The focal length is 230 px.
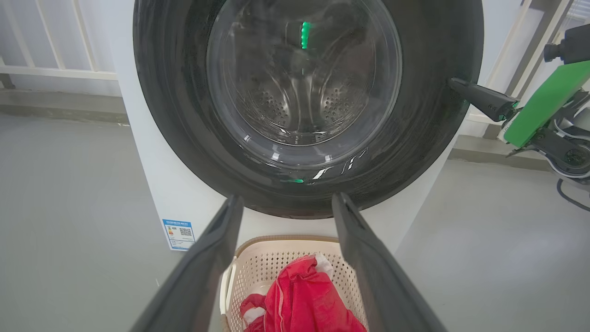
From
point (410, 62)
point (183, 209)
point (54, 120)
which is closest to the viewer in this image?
point (410, 62)

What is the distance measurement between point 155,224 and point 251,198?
427mm

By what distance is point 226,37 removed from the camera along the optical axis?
33.2cm

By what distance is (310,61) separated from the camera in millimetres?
365

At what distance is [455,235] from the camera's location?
29.20 inches

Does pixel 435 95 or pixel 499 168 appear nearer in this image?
pixel 435 95

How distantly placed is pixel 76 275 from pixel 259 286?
44.6 cm

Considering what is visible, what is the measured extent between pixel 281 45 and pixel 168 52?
16.4cm

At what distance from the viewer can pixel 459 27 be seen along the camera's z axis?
27.1cm

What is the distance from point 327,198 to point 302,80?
0.219 m

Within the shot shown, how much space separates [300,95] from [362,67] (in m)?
0.112

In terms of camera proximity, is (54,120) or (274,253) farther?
(54,120)

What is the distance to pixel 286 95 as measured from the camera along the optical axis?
402 mm

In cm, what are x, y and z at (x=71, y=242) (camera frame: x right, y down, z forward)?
(-61.2, 22.4, 58.1)

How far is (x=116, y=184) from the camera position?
2.628ft

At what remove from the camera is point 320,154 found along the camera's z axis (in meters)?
0.436

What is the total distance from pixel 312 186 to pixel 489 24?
0.365 m

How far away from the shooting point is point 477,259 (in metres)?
0.660

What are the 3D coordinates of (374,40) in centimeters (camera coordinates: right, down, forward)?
(11.5, -17.4, 32.0)

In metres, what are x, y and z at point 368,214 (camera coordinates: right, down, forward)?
(0.160, 0.116, 0.487)

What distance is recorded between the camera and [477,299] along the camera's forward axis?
21.58 inches

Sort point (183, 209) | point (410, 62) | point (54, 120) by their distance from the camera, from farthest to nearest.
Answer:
1. point (54, 120)
2. point (183, 209)
3. point (410, 62)
